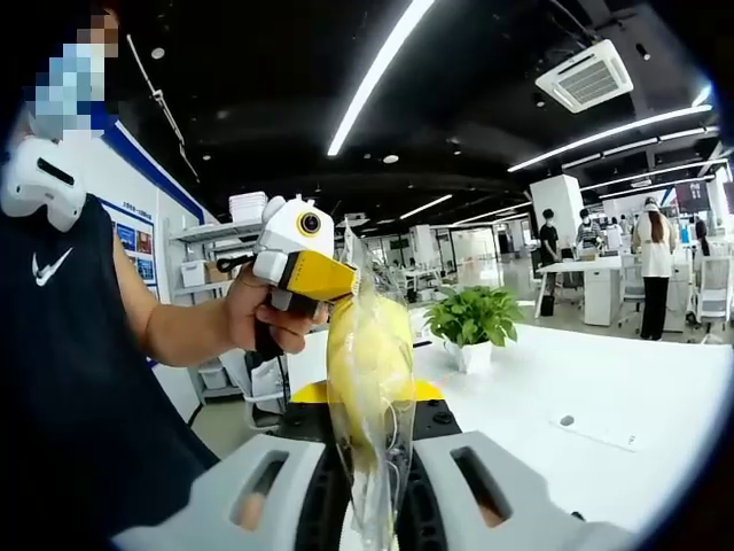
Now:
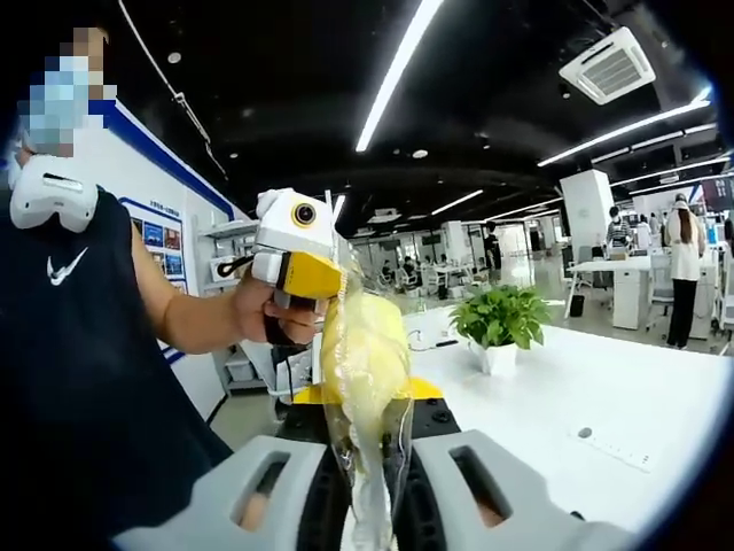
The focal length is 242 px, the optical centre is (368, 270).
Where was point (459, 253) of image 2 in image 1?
[427, 256]
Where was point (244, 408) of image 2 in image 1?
[220, 415]
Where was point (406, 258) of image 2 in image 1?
[374, 263]
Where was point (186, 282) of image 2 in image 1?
[157, 288]
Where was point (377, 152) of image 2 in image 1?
[349, 156]
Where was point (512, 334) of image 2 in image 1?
[486, 332]
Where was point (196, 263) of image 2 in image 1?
[167, 268]
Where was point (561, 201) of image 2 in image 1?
[530, 205]
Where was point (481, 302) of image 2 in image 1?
[454, 302]
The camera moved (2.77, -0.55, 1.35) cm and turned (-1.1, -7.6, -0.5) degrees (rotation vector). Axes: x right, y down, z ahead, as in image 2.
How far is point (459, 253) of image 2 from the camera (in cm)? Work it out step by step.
In image 1: (427, 256)
Lens distortion: small
With the camera's turn undone = (427, 256) rotated by (1.1, 7.6, 0.5) degrees = (463, 251)
Disparity in x = 463 - 459 = 4 px, too small to triangulate
Estimated depth ~ 547.4 cm
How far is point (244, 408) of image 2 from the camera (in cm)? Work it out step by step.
In image 1: (220, 415)
Lens distortion: too large to triangulate
Estimated depth ~ 191.8 cm
